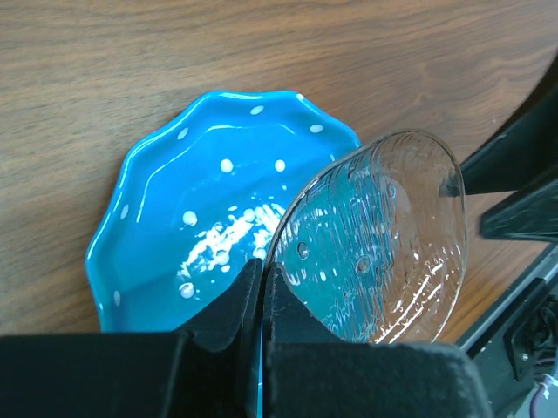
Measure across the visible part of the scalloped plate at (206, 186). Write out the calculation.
Real span: about 15.4 cm
Edges: (100, 319), (292, 91)
Span in the image = sqrt((292 - 100)^2 + (319 - 91)^2) = 298 px
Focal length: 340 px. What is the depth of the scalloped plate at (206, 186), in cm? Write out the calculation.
Distance from the camera = focal length * real span / span in the image = 340 * 15.4 / 298 = 17.6 cm
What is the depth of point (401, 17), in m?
0.288
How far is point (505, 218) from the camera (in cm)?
16.5
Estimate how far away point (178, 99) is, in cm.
18.9
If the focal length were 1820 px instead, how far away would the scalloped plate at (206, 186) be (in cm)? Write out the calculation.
Distance from the camera = focal length * real span / span in the image = 1820 * 15.4 / 298 = 94.1 cm
